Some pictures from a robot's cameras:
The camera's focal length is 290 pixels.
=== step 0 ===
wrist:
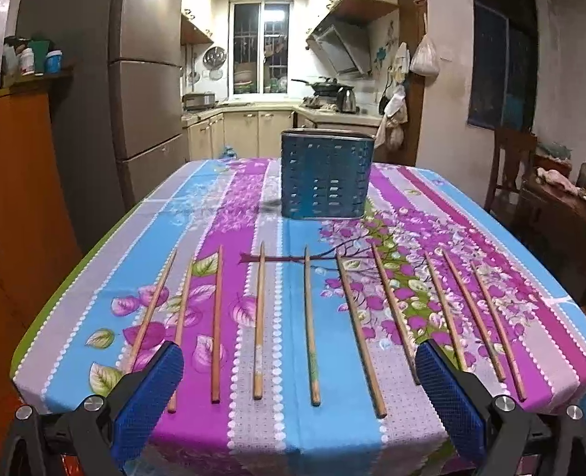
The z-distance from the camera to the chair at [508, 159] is 158 centimeters.
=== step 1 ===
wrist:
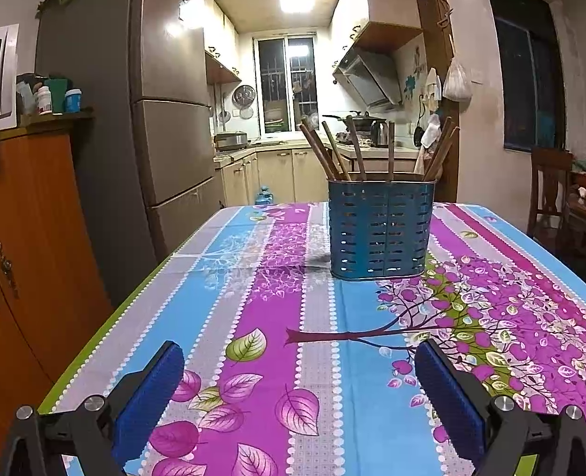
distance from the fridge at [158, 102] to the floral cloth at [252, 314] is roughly 82 centimeters
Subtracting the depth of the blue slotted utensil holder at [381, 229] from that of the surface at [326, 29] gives 258 centimeters.
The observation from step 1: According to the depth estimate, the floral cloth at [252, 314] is 35 centimeters from the camera.
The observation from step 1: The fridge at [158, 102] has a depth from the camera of 81 centimeters.
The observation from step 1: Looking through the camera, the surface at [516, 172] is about 142 centimeters away.
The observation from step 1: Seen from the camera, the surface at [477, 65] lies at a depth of 119 centimeters.
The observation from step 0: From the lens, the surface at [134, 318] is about 27 centimeters away.
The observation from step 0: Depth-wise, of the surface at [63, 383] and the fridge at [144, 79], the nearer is the surface at [63, 383].
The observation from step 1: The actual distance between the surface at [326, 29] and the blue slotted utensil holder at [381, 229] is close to 371 centimeters.
